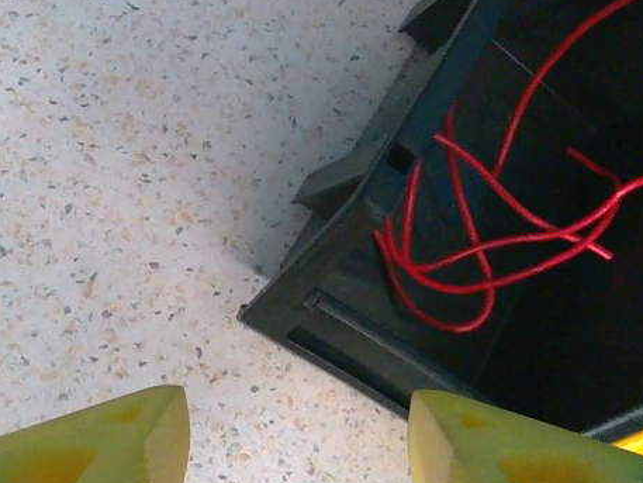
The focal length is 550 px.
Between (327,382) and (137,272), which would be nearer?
(137,272)

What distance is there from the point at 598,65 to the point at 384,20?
9.3 centimetres

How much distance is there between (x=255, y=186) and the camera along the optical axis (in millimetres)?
213

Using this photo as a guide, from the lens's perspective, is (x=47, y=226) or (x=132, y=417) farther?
(x=47, y=226)

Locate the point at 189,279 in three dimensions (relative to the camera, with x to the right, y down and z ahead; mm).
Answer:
(-49, 14, 203)

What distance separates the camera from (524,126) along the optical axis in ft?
0.838

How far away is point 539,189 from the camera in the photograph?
25.6cm

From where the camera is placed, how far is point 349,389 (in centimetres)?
22.3

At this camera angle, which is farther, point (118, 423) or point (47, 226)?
point (47, 226)

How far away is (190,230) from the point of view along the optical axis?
0.668ft

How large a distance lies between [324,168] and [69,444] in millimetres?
149

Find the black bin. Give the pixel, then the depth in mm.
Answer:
(374, 347), 179 mm

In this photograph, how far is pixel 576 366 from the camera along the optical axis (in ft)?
0.659

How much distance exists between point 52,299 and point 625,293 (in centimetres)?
20.2

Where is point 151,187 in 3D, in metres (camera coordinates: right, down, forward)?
(-0.063, -0.020, 0.199)

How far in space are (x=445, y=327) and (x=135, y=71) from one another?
154 millimetres

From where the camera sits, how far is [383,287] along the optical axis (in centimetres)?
22.6

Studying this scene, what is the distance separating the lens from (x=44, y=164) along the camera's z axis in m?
0.187

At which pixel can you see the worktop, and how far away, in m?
[52, 92], 0.189 m
